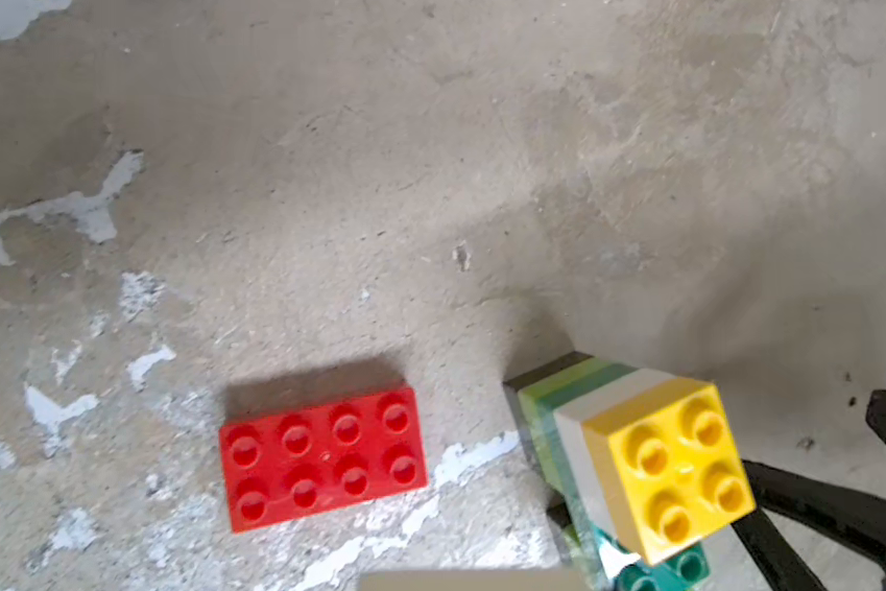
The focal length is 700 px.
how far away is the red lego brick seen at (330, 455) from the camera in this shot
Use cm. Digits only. 22.9
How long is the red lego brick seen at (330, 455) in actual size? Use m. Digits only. 0.063
